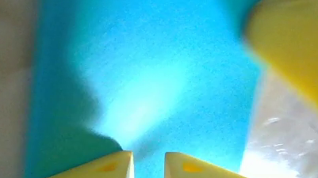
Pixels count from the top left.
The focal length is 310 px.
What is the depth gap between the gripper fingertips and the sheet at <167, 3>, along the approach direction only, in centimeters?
0.9 centimeters
